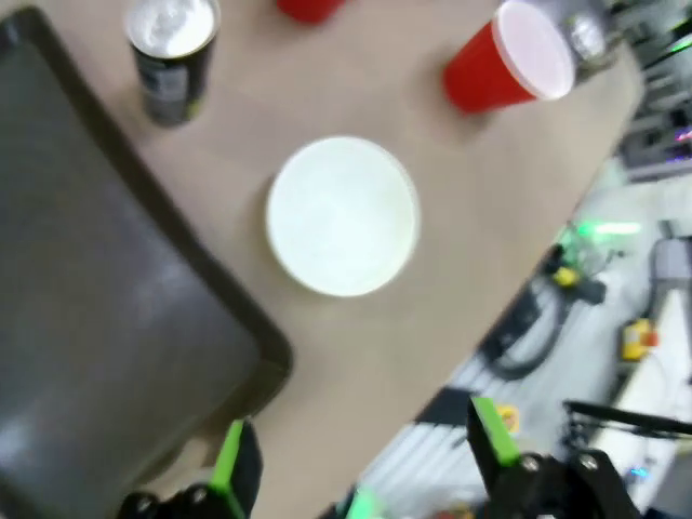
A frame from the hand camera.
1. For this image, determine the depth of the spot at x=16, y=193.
8.2 inches.
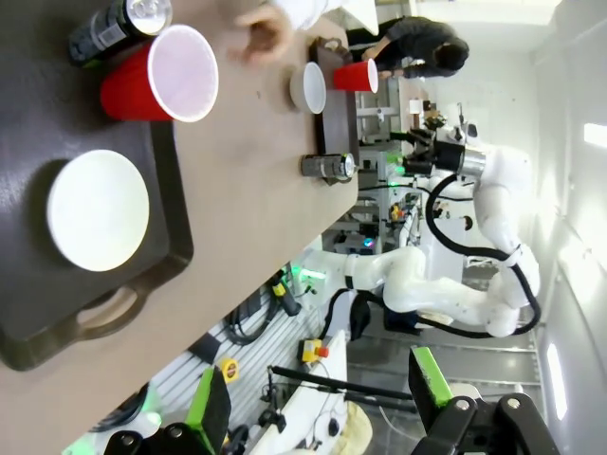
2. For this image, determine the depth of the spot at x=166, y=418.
27.0 inches.
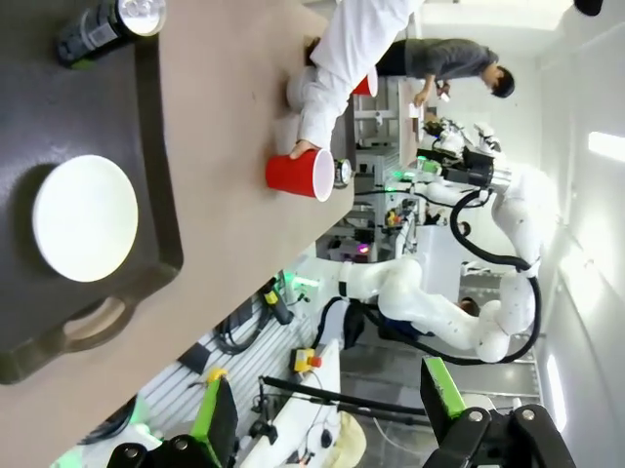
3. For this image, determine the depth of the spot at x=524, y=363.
156.0 inches.
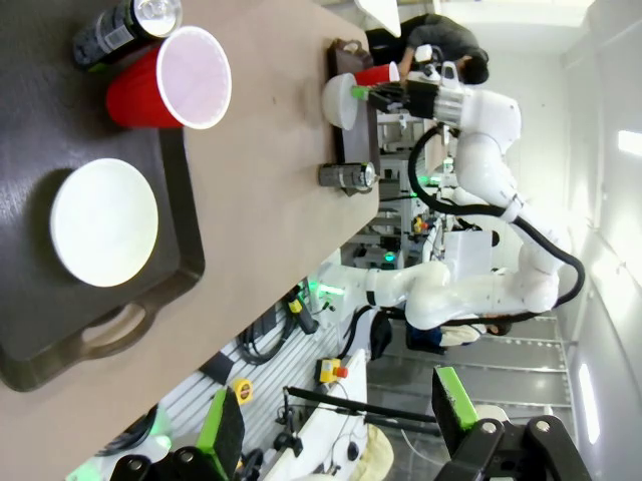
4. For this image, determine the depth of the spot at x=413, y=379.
142.0 inches.
